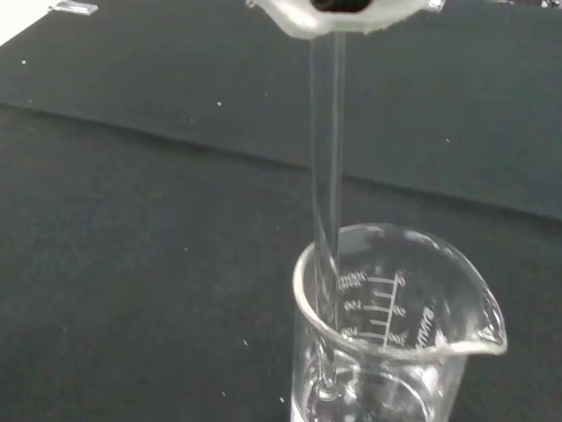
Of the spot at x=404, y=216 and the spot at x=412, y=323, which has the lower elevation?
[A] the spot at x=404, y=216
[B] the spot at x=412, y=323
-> [A] the spot at x=404, y=216
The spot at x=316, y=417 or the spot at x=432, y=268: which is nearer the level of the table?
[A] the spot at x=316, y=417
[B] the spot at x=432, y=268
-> [A] the spot at x=316, y=417
